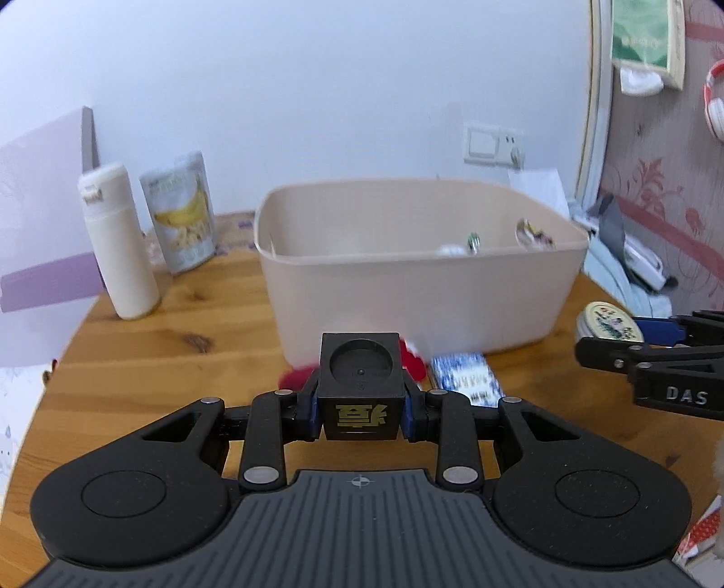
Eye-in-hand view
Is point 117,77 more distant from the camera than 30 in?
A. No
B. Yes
A
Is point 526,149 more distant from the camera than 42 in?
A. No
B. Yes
A
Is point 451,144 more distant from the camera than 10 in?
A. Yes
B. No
A
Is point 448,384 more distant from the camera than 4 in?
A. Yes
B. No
A
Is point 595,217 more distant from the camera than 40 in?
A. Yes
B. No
B
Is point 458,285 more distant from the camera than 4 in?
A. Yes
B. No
A
